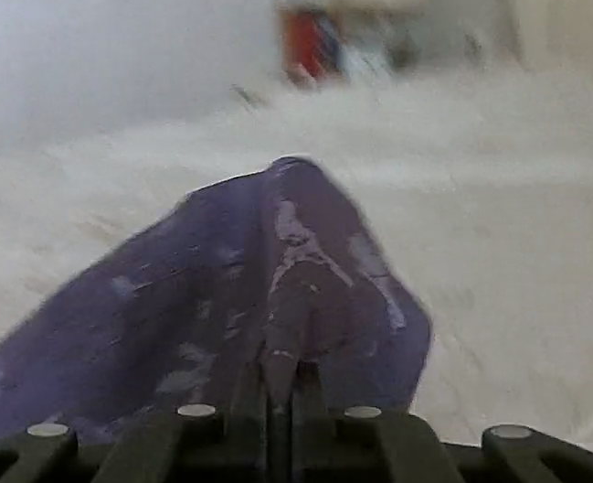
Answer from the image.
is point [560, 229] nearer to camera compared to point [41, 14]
Yes.
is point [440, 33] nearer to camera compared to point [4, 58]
No.
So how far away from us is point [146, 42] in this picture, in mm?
1312
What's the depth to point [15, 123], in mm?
1225
